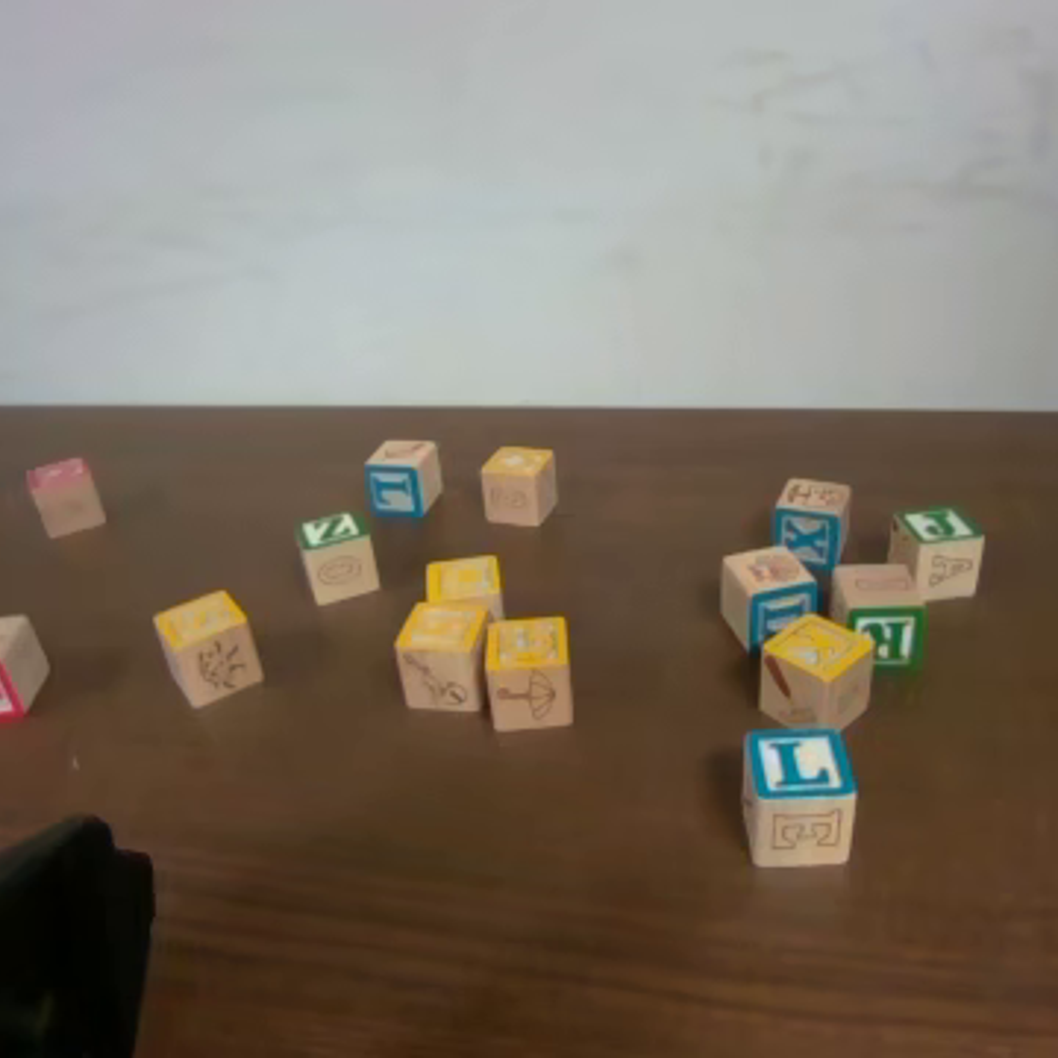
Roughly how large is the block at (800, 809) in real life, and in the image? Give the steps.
Real size: about 4.2 cm
Opposite edges: (800, 730), (800, 865)
Size in the image = 865 - 730 = 135 px
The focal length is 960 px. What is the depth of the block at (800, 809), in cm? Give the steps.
Distance from the camera = focal length * real size / size in the image = 960 * 4.2 / 135 = 29.9 cm
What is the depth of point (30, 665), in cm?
39.6
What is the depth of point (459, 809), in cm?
33.2
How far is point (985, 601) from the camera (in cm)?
42.2
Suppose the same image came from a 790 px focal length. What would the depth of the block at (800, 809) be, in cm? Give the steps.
Distance from the camera = focal length * real size / size in the image = 790 * 4.2 / 135 = 24.6 cm
